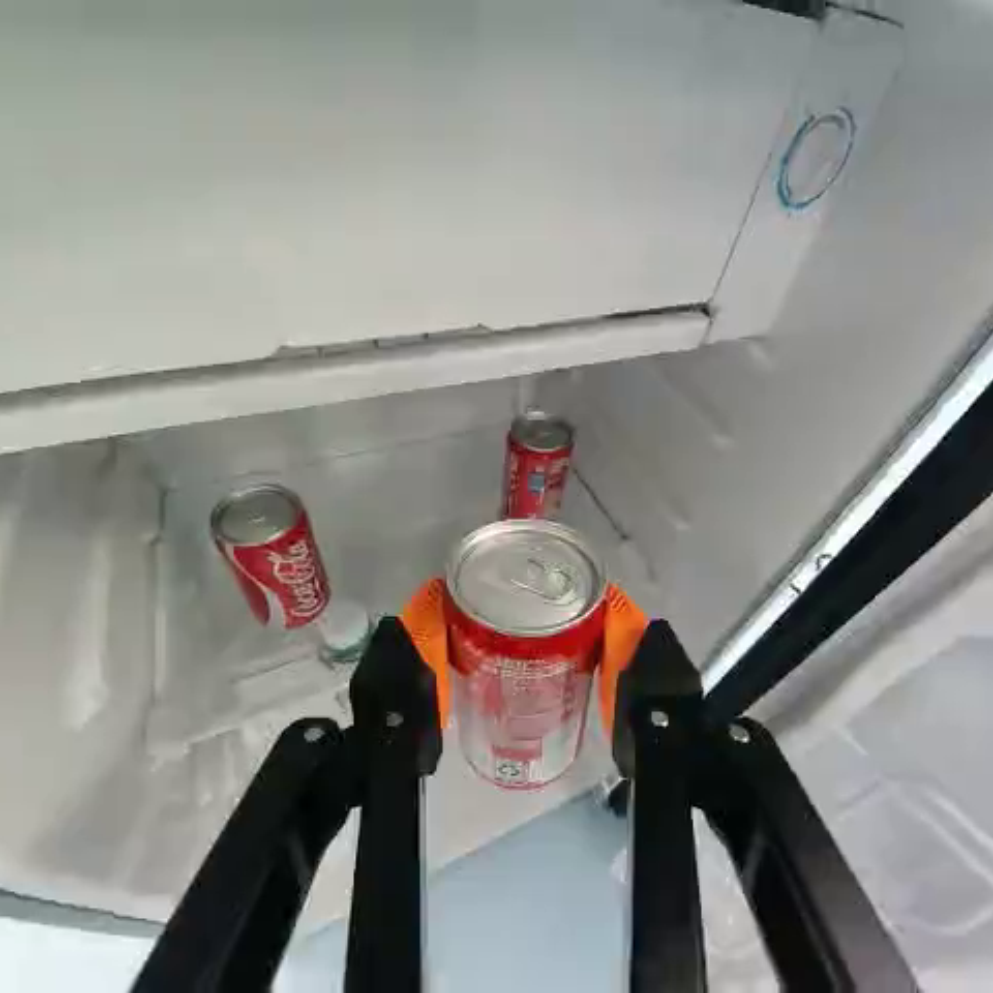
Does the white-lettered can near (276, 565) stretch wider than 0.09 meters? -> Nope
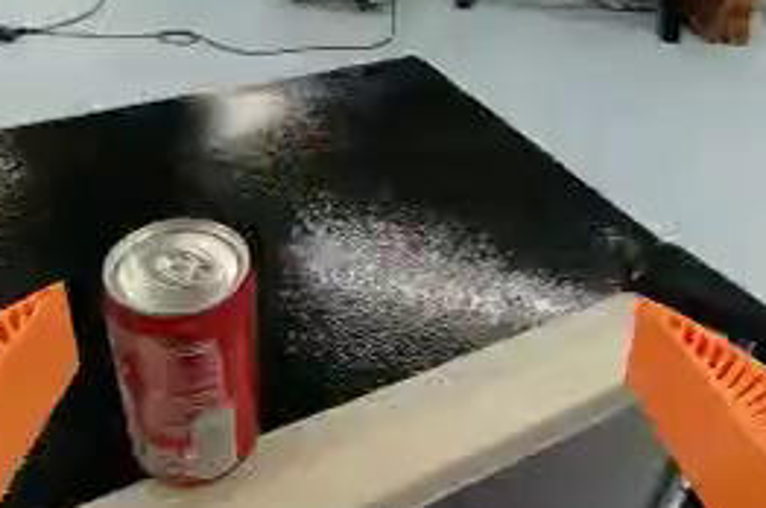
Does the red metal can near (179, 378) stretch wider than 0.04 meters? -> Yep
